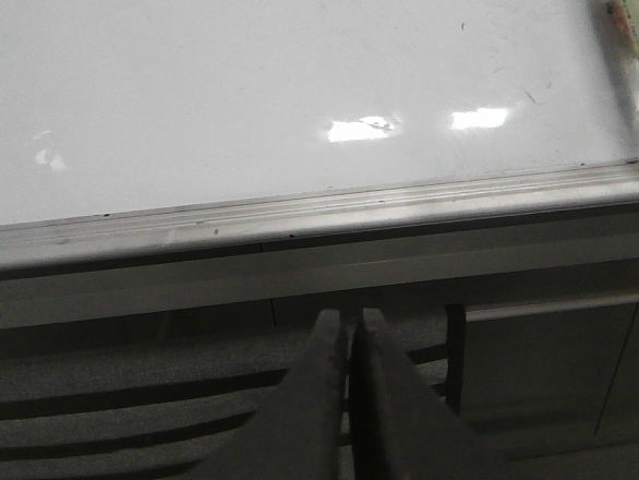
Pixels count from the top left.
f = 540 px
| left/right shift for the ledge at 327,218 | left 0.008 m |
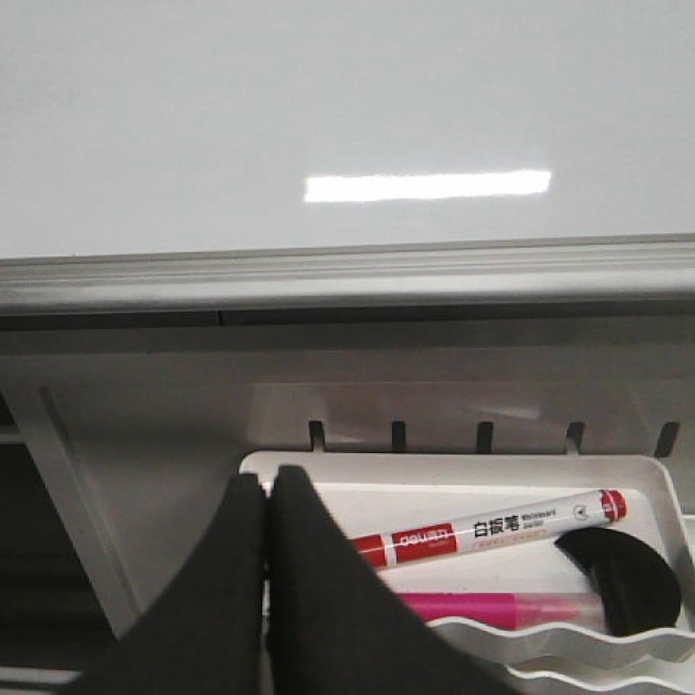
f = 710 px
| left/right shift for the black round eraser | right 0.150 m |
